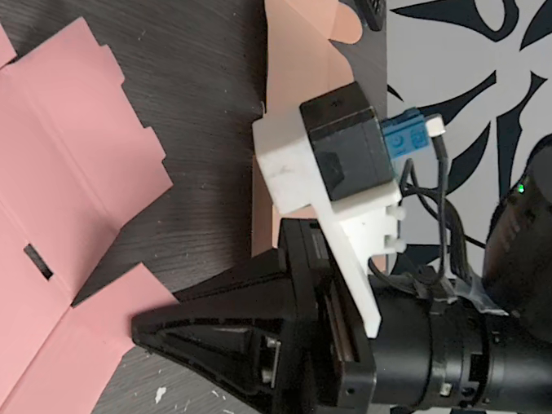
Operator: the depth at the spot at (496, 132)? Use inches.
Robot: 31.6 in
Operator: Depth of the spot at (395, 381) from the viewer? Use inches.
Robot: 10.0 in
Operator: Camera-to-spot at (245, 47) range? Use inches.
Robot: 16.8 in
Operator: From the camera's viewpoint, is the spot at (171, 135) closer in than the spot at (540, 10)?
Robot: yep
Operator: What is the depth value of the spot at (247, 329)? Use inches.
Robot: 10.7 in
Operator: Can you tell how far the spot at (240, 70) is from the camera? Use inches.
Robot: 16.6 in
